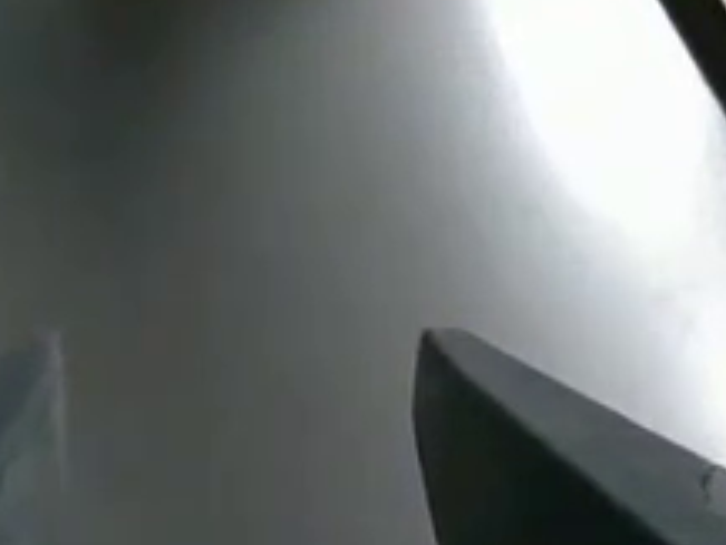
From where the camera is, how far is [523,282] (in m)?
0.454

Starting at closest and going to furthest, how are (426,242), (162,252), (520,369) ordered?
(520,369) < (162,252) < (426,242)

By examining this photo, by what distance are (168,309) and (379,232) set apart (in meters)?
0.096

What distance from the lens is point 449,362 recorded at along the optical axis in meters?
0.102

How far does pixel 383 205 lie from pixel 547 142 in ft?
0.312

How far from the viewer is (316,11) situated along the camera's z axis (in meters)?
0.469

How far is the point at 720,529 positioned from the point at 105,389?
0.304 metres

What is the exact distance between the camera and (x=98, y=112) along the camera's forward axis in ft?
1.313

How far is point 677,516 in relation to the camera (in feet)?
0.246

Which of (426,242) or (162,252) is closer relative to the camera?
(162,252)

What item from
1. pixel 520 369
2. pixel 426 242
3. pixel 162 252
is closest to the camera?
pixel 520 369

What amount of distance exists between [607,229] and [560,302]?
0.048m

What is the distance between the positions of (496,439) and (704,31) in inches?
20.27

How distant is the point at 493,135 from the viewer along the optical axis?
0.483 m

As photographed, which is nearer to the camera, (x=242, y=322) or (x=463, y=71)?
(x=242, y=322)

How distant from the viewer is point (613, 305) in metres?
0.469

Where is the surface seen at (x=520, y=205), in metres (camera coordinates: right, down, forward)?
(0.063, -0.029, 0.471)

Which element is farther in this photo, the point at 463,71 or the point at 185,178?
the point at 463,71

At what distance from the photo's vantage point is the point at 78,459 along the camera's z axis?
0.343 metres

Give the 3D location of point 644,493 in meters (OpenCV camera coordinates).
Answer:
(0.018, 0.015, 0.078)

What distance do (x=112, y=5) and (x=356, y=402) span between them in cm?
18.4

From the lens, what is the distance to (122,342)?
1.202ft

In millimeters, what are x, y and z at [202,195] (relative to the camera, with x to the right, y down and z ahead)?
(-61, -29, 405)
